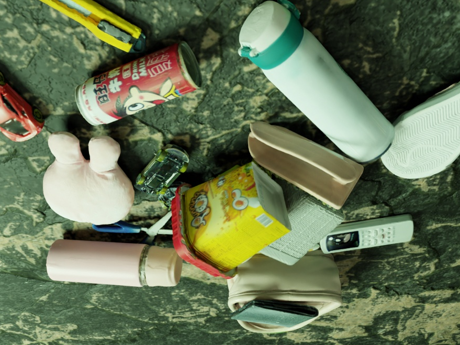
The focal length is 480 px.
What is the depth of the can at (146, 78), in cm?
53.1
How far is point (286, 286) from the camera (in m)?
0.826
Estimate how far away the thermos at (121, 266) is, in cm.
75.4
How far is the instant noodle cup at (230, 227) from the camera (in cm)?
61.6
